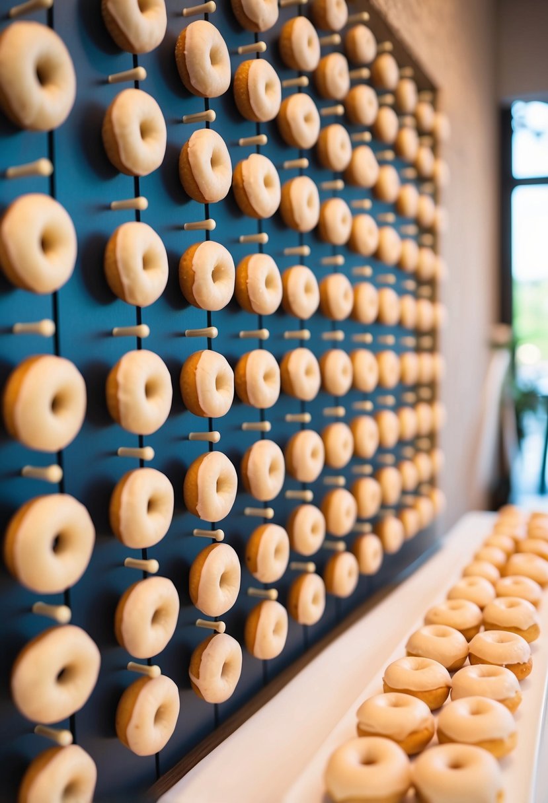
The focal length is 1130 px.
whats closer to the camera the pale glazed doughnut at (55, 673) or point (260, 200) That's the pale glazed doughnut at (55, 673).
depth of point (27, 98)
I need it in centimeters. The depth is 86 cm.
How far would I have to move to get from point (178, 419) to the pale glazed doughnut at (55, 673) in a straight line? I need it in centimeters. approx 30 cm
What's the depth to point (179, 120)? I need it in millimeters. Maybe 1089 mm.
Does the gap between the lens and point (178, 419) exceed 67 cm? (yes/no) yes
